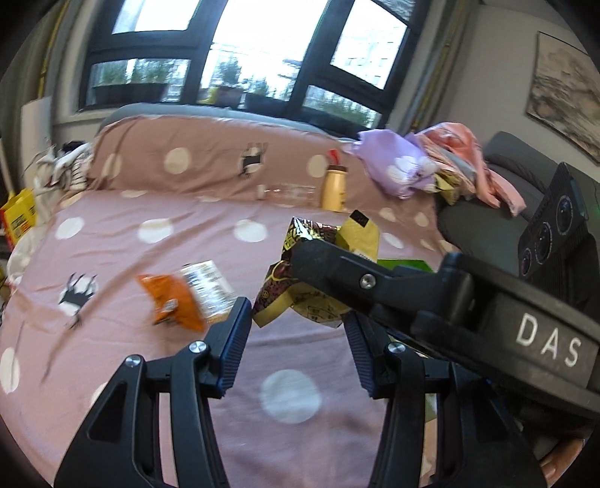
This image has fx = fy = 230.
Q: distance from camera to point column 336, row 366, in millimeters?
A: 271
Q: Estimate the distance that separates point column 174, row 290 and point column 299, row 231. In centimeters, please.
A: 19.6
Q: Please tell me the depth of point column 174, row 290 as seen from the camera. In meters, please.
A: 0.235
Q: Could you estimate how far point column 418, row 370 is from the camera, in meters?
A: 0.062
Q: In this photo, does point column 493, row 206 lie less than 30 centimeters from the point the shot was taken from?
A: no
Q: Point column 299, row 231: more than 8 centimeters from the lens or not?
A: yes
